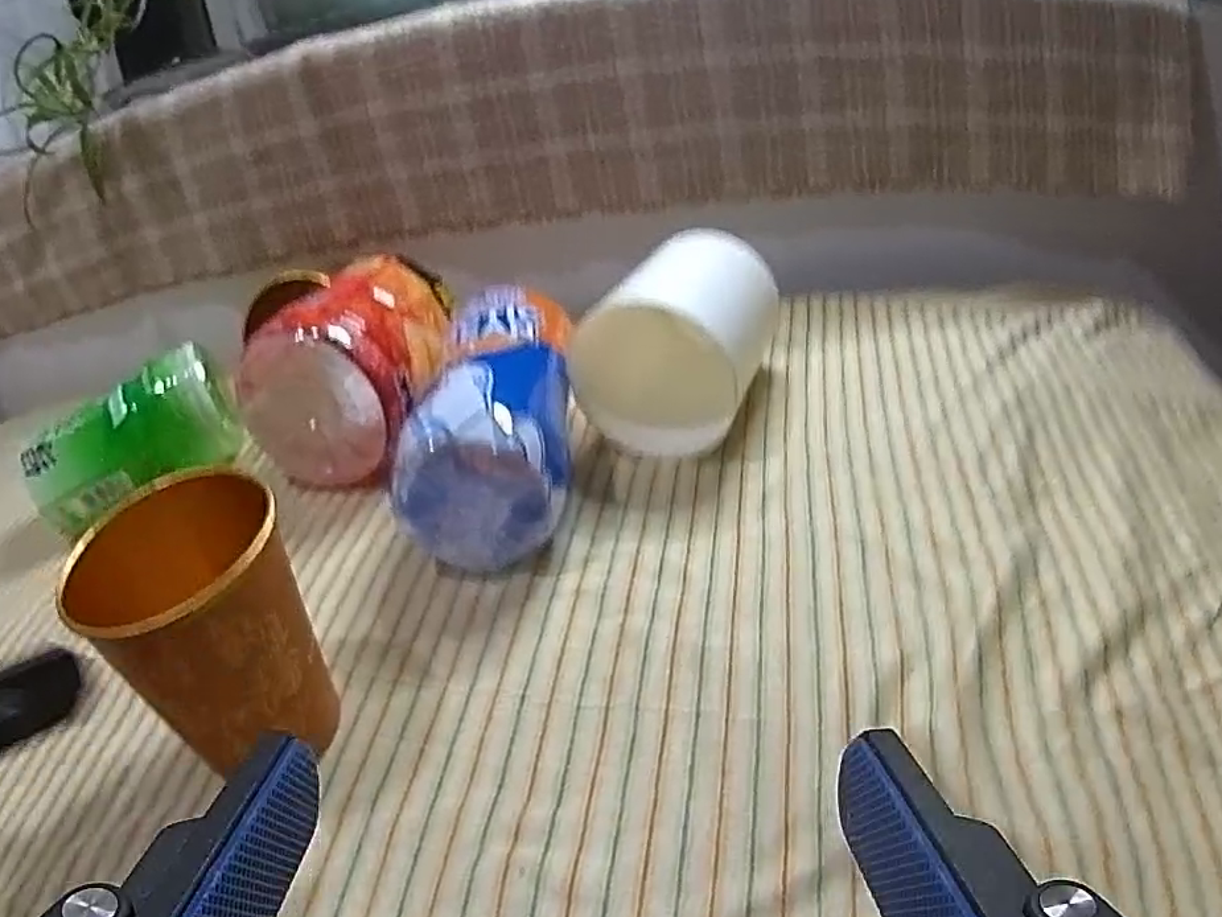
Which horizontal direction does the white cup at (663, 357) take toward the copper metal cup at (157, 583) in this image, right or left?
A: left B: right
A: left
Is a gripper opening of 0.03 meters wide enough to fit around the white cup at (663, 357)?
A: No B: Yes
A: No
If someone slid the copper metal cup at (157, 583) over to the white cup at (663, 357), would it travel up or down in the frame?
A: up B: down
A: up
